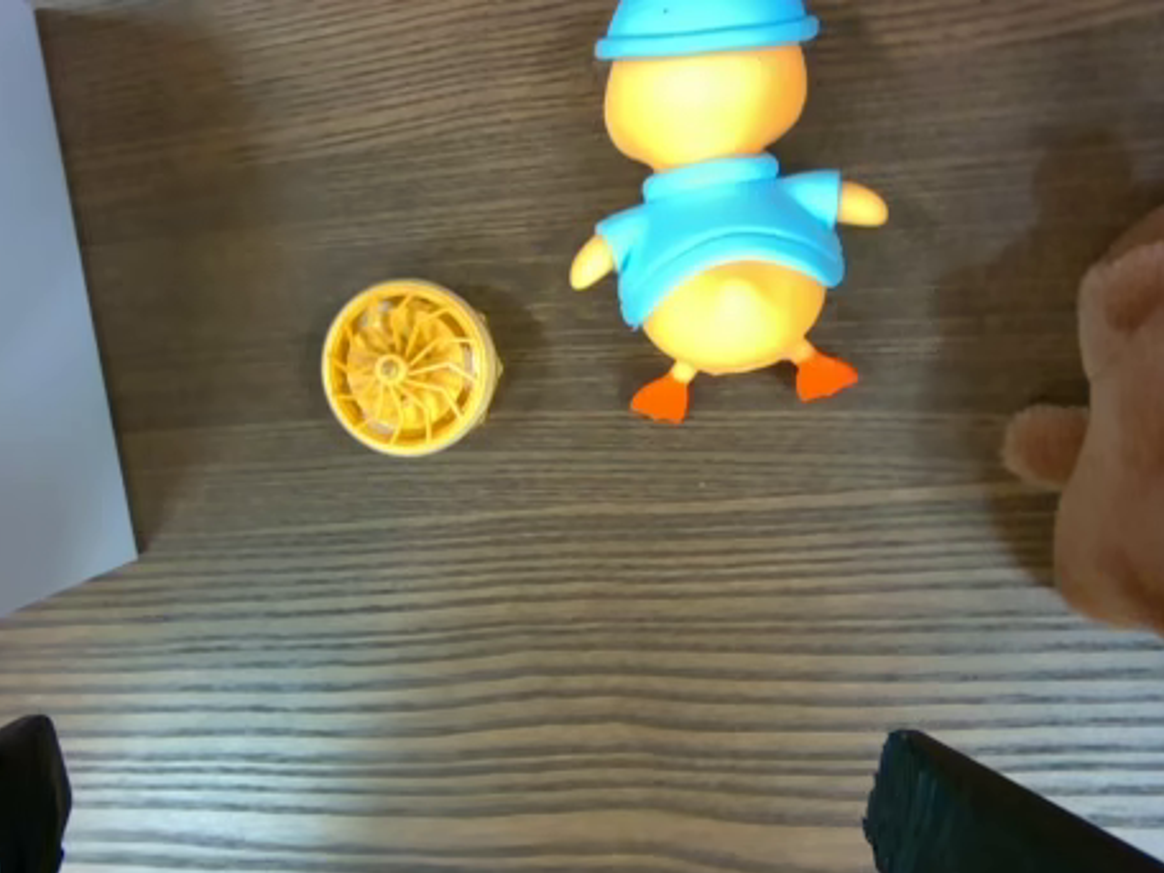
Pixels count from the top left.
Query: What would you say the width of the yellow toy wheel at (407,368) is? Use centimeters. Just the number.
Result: 5.1
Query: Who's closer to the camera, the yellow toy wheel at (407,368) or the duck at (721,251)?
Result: duck
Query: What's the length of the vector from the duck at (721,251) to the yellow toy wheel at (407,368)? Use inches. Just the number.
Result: 3.7
